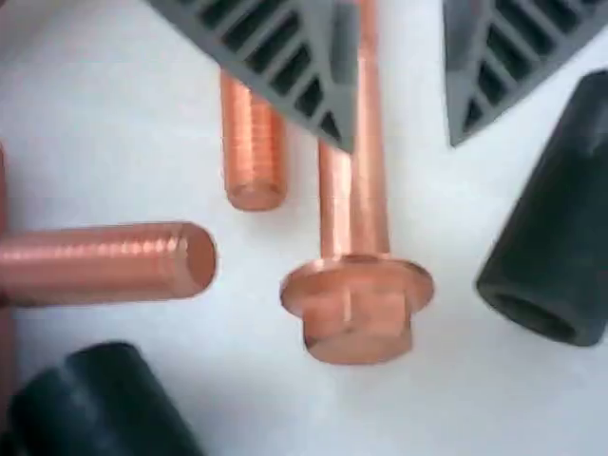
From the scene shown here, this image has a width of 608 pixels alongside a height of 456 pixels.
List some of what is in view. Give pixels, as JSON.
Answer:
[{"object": "flanged bolt", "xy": [356, 303]}]

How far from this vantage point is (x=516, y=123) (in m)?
0.154

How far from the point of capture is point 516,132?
15.4cm
